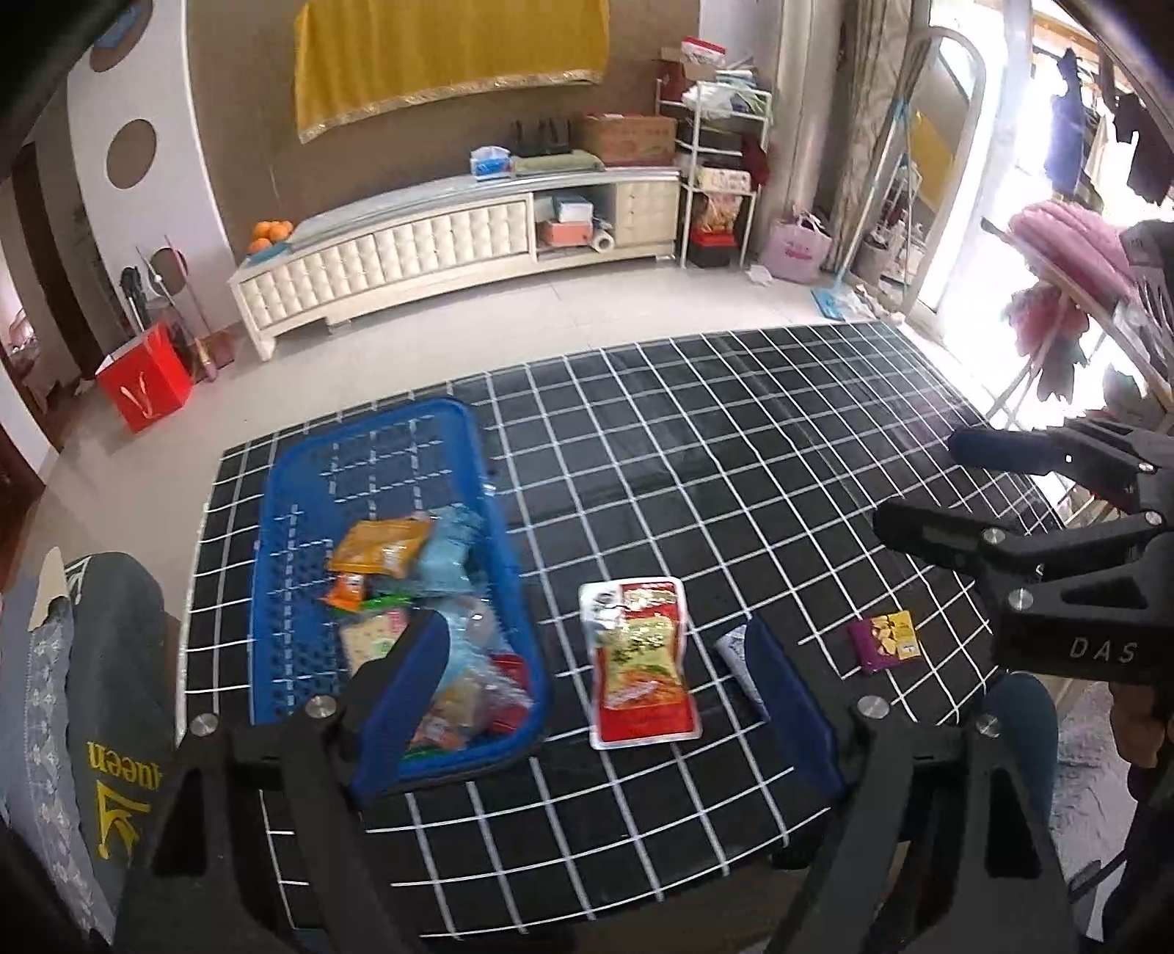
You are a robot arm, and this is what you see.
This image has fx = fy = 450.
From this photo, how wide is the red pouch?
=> 6.9 cm.
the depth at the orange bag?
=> 33.1 cm.
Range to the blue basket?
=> 28.9 cm.
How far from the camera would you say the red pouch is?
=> 31.2 cm.
